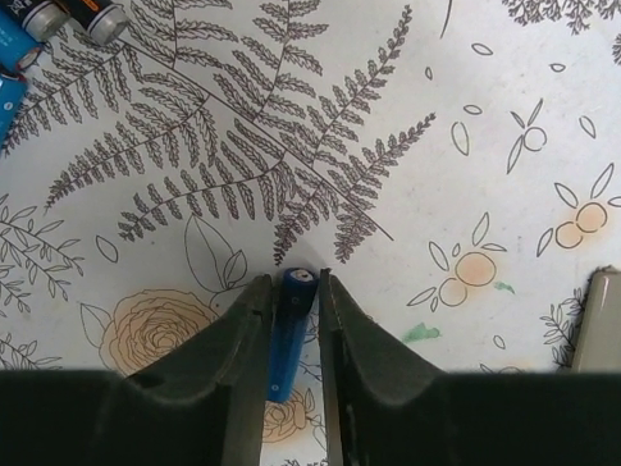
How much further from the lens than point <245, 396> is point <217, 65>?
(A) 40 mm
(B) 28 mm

(A)

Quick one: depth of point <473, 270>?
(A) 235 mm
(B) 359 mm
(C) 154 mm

(C)

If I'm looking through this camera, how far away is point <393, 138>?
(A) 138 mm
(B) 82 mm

(A)

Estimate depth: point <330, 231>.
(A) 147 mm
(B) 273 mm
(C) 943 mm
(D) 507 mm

(A)

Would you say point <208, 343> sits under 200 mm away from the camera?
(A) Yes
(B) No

(A)

